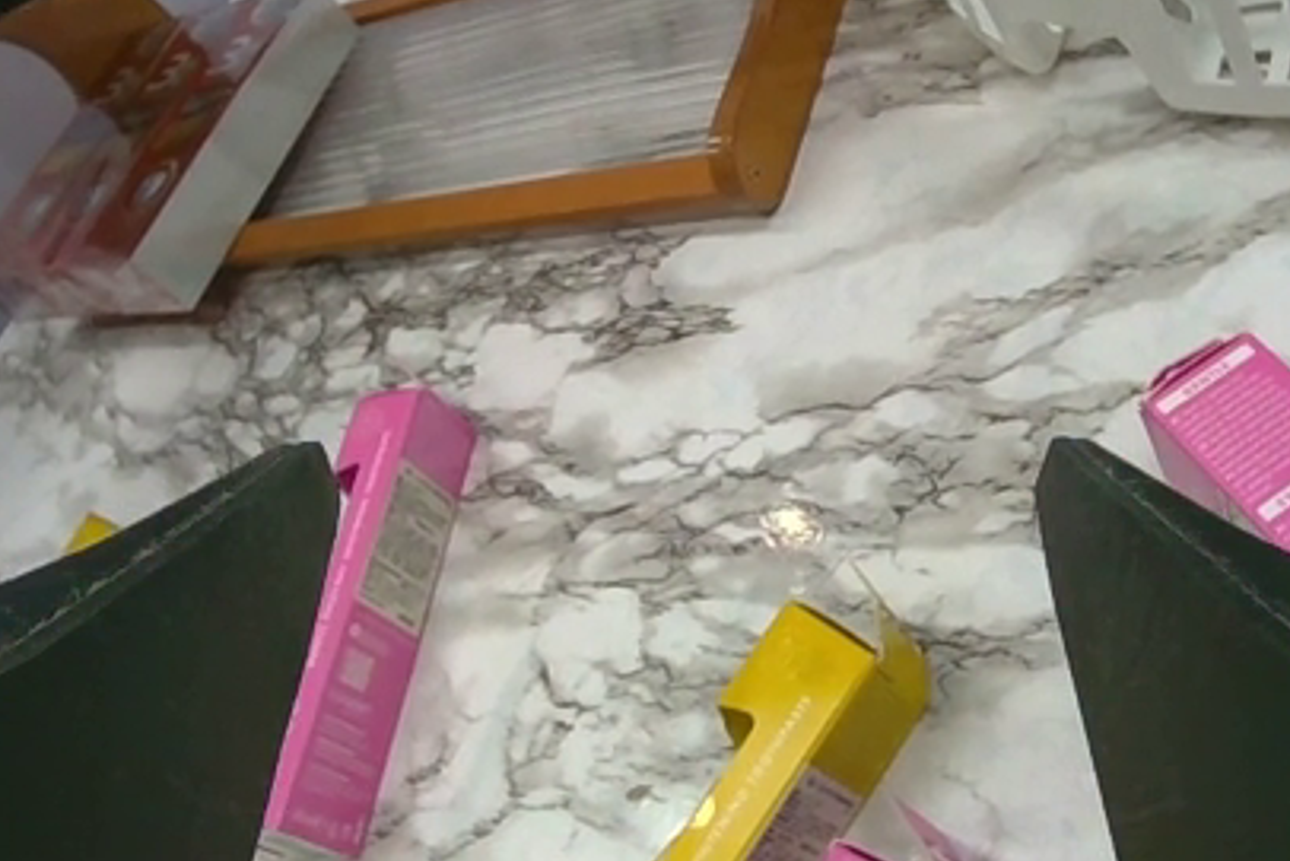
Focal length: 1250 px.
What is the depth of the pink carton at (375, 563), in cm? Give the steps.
Physical size ≈ 15.6 cm
Edges: (301, 844), (421, 392)
Apparent size = √((421 − 301)² + (844 − 392)²) = 468 px
Distance from the camera = focal length × physical size ÷ apparent size = 1250 × 15.6 ÷ 468 = 41.7 cm
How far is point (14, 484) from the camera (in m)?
0.648
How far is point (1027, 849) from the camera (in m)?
0.299
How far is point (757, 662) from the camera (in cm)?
32.2
